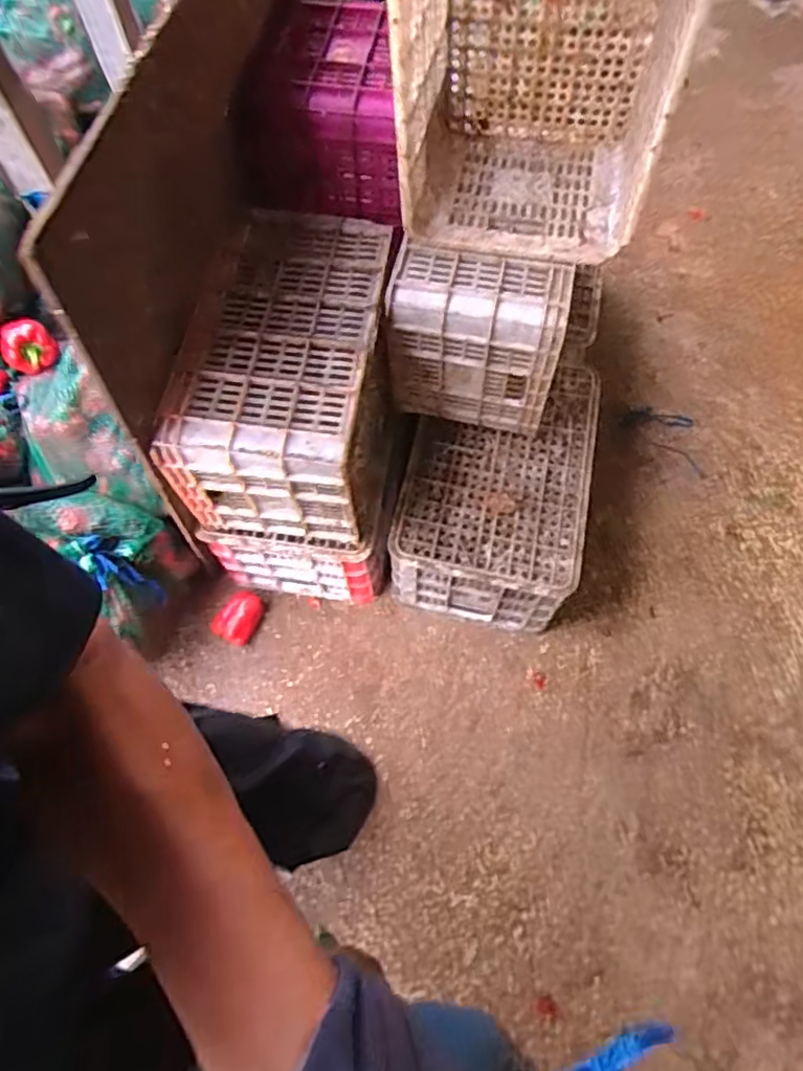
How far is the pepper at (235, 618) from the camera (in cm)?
139.5
